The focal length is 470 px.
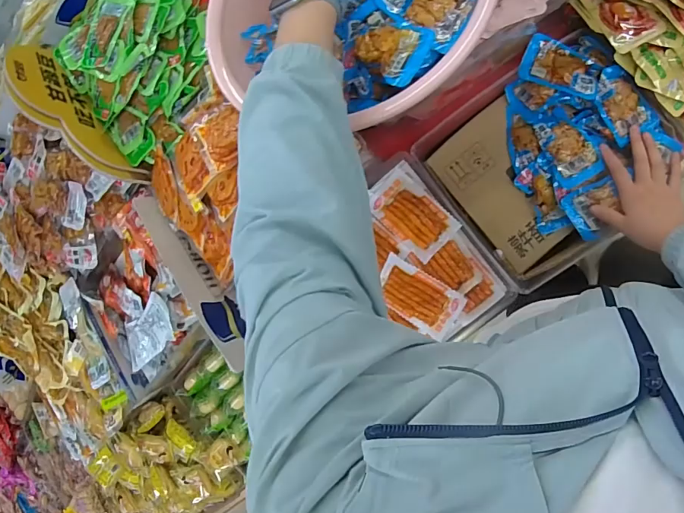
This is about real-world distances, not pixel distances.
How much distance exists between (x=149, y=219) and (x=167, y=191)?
0.07 meters

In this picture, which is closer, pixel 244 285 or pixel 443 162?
pixel 244 285

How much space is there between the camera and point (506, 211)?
0.61 metres

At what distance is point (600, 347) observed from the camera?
0.790ft

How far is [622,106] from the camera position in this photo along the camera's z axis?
49.4 centimetres

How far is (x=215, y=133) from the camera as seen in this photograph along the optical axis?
1.807ft

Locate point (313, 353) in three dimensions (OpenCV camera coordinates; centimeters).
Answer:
(-1.7, 5.3, 25.8)

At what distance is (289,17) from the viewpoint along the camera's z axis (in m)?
0.39

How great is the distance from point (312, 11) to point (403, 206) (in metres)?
0.31

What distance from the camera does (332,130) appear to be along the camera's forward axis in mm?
351

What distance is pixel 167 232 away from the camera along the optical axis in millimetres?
666

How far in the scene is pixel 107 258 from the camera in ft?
2.69

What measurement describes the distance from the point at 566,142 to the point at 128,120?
62.7 cm

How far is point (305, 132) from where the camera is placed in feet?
1.10

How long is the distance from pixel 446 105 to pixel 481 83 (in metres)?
0.06

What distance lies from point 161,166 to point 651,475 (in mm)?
658

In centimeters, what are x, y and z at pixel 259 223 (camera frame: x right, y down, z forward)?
(-5.9, -2.3, 32.9)

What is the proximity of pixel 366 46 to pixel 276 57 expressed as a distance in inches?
4.23

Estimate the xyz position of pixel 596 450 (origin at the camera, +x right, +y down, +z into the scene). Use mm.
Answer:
(118, 95, 188)
